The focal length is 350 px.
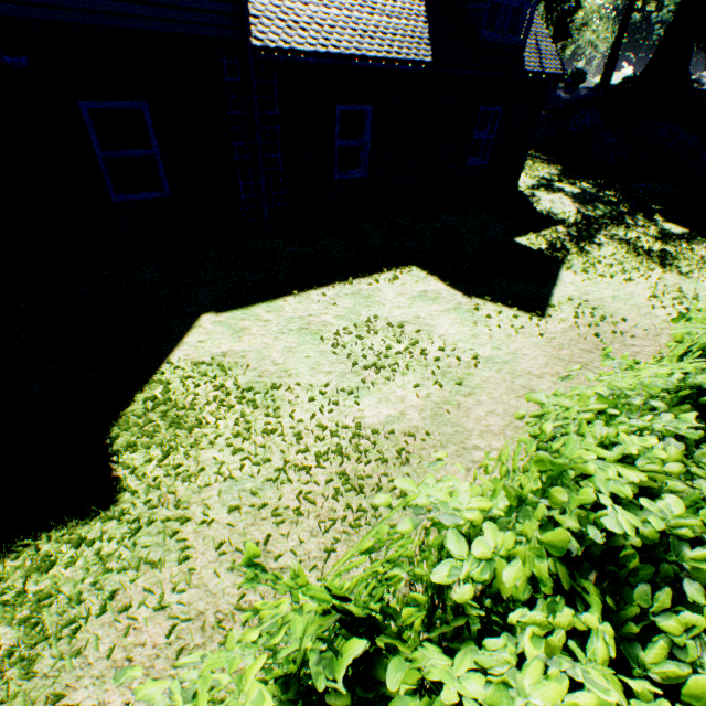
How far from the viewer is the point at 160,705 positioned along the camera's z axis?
950 mm

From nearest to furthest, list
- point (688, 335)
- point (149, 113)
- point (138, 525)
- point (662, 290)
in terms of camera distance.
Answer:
point (688, 335)
point (138, 525)
point (149, 113)
point (662, 290)

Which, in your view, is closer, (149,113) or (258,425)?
(258,425)

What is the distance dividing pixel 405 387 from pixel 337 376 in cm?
97

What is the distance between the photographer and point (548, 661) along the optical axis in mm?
1021

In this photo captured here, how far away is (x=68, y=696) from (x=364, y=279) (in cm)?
657

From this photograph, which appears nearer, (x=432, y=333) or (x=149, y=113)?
(x=432, y=333)

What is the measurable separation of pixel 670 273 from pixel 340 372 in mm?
8827

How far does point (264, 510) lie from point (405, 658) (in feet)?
6.56

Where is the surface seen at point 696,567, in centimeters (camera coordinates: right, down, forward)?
(131, 82, 135)

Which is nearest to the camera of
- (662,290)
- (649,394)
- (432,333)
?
(649,394)

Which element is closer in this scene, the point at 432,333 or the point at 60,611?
the point at 60,611

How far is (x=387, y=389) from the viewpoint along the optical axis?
483cm

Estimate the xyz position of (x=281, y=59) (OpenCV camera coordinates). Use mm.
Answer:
(-1350, -5579, 6699)

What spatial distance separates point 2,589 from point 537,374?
626 cm

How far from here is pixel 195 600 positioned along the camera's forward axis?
2.84 m

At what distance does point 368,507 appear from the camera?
3.52 m

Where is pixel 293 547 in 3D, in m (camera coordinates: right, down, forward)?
(-0.53, 1.76, 3.19)

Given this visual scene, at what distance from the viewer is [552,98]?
71.4 feet

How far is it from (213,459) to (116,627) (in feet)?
4.95

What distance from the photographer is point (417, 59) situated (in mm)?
8367

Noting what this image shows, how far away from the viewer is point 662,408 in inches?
80.9

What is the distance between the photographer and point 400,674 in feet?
3.17
